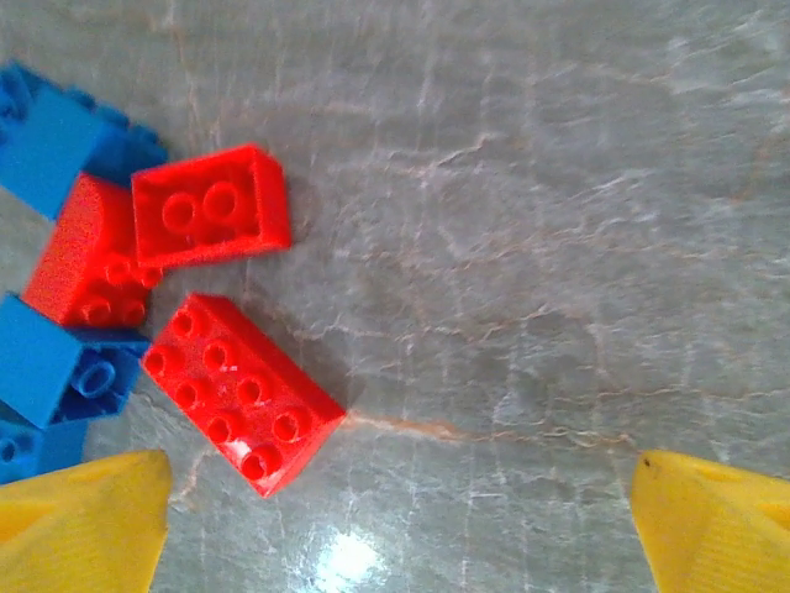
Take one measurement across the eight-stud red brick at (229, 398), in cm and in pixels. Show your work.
Real size ≈ 3.5 cm
Edges: (200, 430), (278, 347)
Apparent size = √((278 - 200)² + (430 - 347)²) = 114 px
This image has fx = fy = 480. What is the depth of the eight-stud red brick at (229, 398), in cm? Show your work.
Depth = focal length · real size / apparent size = 480 · 3.5 / 114 = 14.7 cm
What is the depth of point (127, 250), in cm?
16.4
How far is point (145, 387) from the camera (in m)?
0.182
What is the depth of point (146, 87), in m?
0.194
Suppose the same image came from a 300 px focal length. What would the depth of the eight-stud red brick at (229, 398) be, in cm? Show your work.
Depth = focal length · real size / apparent size = 300 · 3.5 / 114 = 9.2 cm
